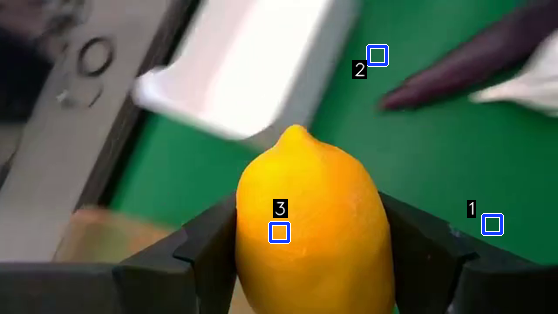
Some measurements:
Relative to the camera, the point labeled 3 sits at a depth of 74 mm.
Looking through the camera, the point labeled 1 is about 209 mm away.
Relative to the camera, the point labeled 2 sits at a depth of 267 mm.
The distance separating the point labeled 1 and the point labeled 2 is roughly 172 mm.
